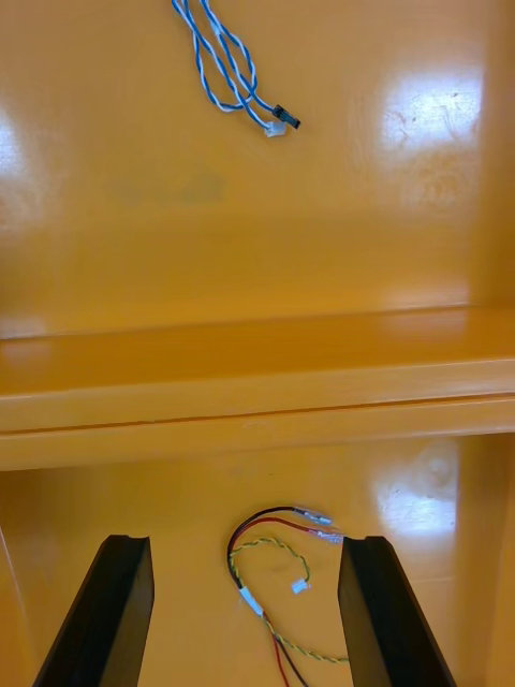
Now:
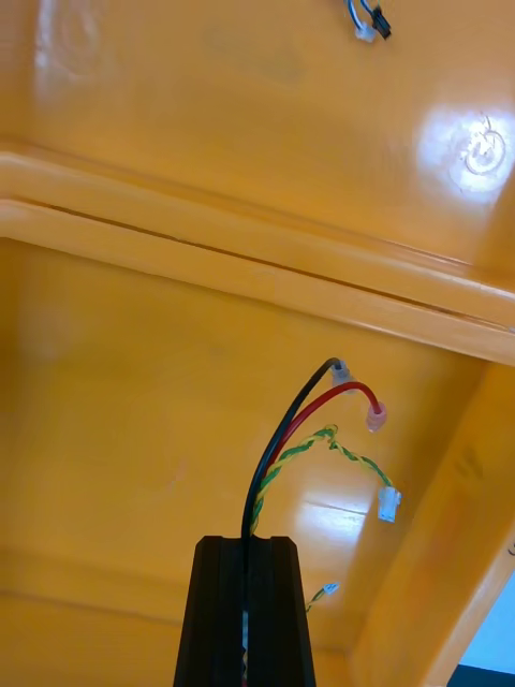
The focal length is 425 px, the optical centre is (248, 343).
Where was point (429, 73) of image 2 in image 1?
[355, 142]
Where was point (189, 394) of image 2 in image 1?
[222, 519]
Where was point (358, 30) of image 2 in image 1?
[267, 130]
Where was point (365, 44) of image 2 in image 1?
[279, 139]
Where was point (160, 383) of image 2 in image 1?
[190, 517]
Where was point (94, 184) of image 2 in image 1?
[51, 398]
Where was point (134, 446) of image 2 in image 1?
[186, 581]
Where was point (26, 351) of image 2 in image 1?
[52, 526]
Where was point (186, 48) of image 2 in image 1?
[105, 206]
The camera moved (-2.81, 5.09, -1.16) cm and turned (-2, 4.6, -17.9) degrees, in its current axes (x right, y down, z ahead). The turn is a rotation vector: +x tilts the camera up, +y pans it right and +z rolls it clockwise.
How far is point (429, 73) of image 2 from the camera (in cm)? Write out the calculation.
Same point in image 1: (355, 142)
Lens distortion: small
Corrected for the turn = (355, 142) rotated by (2, -4.6, 17.9) degrees = (379, 166)
Parallax in y = 166 - 73 = 93 px
Pixels from centre = 166 - 343 = -177 px
Depth = (focal length * move down - pixels from centre * move ahead) / parallax = (425 * 5.09 - (-177) * (-1.16)) / 93 = (2163.25 - 205.32) / 93 = 1957.93 / 93 = 21.1 cm
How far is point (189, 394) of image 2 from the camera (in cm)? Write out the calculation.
Same point in image 1: (222, 519)
Lens distortion: small
Corrected for the turn = (222, 519) rotated by (2, -4.6, 17.9) degrees = (138, 483)
Parallax in y = 483 - 394 = 89 px
Pixels from centre = 483 - 343 = 140 px
Depth = (focal length * move down - pixels from centre * move ahead) / parallax = (425 * 5.09 - 140 * (-1.16)) / 89 = (2163.25 - (-162.4)) / 89 = 2325.65 / 89 = 26.1 cm
